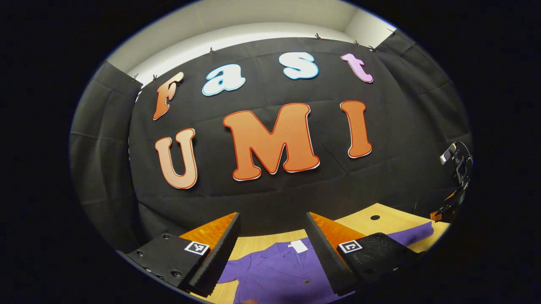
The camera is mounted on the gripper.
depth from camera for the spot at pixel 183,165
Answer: 583mm
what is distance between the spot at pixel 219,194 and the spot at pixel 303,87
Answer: 709mm
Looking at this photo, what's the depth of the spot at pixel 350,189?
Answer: 597mm
